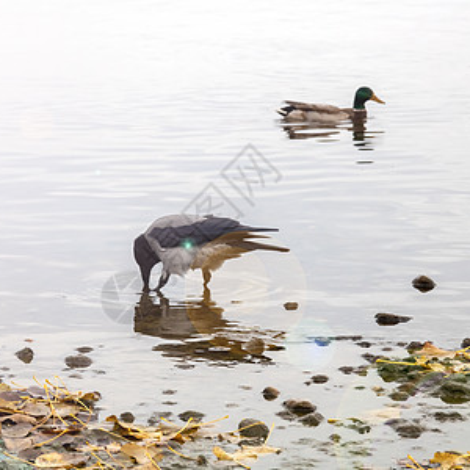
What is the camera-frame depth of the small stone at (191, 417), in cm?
625.0
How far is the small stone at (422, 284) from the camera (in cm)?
965.6
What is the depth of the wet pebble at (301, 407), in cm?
634.0
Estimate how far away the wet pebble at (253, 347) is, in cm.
805.5
